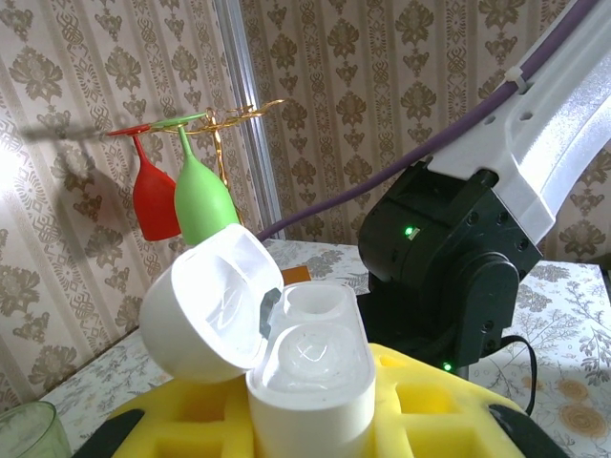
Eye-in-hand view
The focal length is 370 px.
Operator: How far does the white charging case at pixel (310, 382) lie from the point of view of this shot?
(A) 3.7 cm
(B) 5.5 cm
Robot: (B)
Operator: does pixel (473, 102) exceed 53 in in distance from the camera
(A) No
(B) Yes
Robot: (A)
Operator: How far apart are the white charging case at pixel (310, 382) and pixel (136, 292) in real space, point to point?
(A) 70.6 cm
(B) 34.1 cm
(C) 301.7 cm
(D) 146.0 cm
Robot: (A)
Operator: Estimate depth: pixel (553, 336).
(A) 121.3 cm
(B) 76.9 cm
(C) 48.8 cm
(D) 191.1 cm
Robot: (C)
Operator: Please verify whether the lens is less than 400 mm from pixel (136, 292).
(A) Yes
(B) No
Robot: (B)
